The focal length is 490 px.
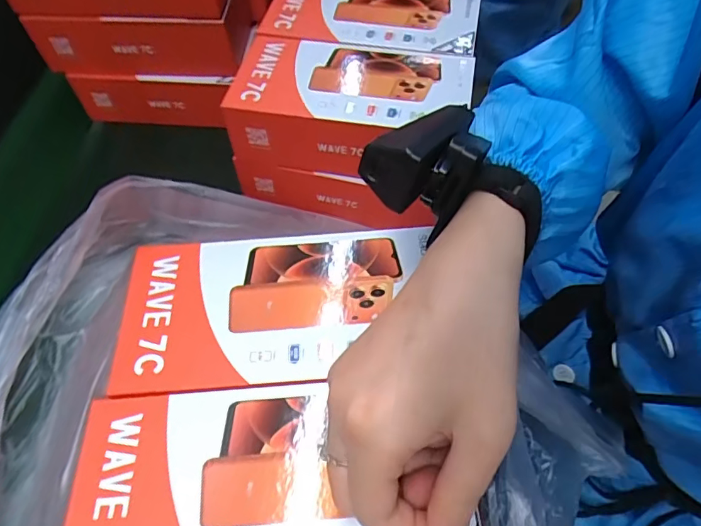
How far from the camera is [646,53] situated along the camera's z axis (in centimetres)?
27.3

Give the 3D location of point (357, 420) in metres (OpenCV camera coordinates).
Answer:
(0.002, 0.055, 0.174)

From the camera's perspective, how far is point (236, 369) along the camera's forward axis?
0.828ft

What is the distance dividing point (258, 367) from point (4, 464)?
12.5 centimetres

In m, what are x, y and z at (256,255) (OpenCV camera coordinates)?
(-0.055, -0.004, 0.291)

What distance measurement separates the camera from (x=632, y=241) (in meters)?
0.332

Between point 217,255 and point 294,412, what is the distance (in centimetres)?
10.6

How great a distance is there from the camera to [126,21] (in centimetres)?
43.4

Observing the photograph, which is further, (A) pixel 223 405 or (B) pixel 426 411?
(A) pixel 223 405

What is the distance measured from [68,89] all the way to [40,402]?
0.379 metres

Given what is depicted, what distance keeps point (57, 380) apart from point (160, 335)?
0.170 feet

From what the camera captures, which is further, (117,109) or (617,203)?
(117,109)

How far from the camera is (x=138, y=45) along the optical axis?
0.452m

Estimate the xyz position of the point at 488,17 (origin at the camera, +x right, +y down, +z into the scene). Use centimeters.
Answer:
(27.8, -49.5, 99.5)

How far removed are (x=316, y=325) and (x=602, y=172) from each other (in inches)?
6.63

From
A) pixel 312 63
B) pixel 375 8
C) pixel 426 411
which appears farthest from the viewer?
pixel 375 8

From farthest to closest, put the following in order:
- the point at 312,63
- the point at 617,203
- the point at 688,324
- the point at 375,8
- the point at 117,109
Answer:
the point at 117,109 > the point at 375,8 > the point at 312,63 > the point at 617,203 > the point at 688,324

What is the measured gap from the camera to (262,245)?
29.5cm

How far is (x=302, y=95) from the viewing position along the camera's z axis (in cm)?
36.8

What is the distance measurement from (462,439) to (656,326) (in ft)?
0.695

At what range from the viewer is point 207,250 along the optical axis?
0.963 feet

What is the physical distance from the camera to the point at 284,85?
1.241 ft
